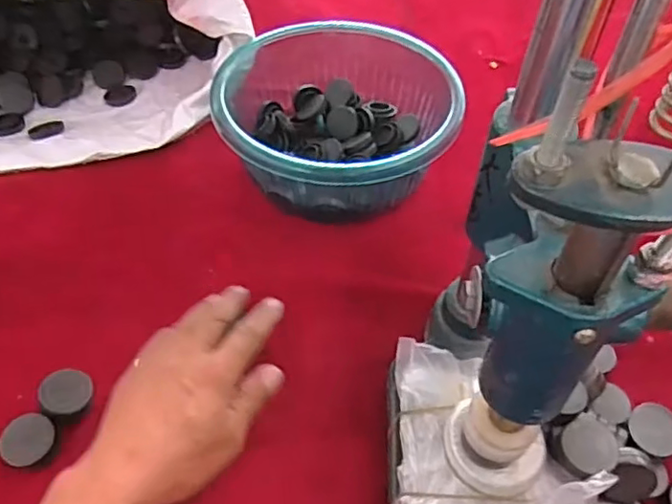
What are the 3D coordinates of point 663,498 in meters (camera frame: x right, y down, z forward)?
(0.206, 0.155, 0.377)

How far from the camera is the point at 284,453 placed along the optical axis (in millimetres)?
386

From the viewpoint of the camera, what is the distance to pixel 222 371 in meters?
0.388

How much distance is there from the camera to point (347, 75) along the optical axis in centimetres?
61.3

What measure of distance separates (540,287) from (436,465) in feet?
0.570

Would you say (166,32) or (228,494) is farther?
(166,32)

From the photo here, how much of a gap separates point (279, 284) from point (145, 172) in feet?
0.588

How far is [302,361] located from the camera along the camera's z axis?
436mm

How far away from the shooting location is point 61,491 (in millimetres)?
324

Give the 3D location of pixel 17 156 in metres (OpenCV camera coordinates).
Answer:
(-0.292, -0.088, 0.560)

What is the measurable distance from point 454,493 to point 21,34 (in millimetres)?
624

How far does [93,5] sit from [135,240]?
1.076 ft

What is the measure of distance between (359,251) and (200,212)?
0.141 meters

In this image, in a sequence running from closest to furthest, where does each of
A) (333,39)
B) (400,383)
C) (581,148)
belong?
(581,148)
(400,383)
(333,39)

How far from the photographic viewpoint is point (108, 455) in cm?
33.6

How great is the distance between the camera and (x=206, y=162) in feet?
1.835

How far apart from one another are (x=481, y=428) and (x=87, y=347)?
0.286m

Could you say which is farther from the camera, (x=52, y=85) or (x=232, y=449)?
(x=52, y=85)

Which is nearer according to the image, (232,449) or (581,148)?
(581,148)

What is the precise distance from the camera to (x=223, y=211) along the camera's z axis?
52.5 cm

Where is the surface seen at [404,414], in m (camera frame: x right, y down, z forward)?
(0.044, 0.105, 0.390)

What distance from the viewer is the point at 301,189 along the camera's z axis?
1.693 feet

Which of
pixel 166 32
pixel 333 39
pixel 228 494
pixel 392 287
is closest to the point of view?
pixel 228 494
